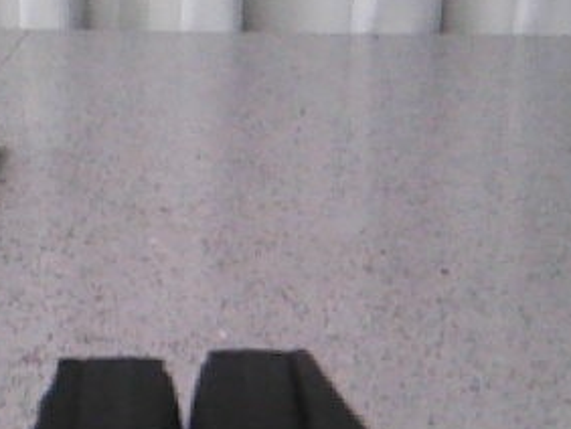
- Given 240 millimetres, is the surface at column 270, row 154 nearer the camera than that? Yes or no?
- No
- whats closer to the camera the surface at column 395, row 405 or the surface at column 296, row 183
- the surface at column 395, row 405
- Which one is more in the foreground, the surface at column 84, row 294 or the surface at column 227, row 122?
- The surface at column 84, row 294 is the nearer one.
